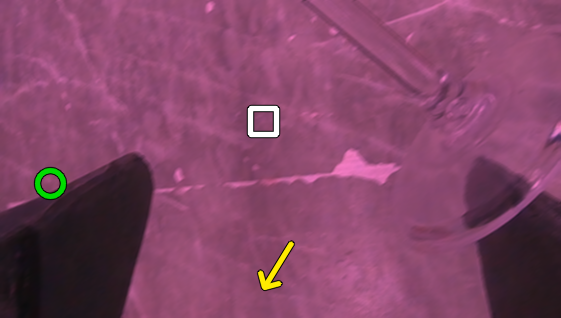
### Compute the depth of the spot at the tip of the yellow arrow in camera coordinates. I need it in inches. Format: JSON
{"estimate_in": 13.2}

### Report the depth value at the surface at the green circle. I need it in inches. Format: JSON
{"estimate_in": 17.2}

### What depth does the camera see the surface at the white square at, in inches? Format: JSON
{"estimate_in": 13.3}

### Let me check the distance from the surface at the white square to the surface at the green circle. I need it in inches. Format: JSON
{"estimate_in": 7.6}

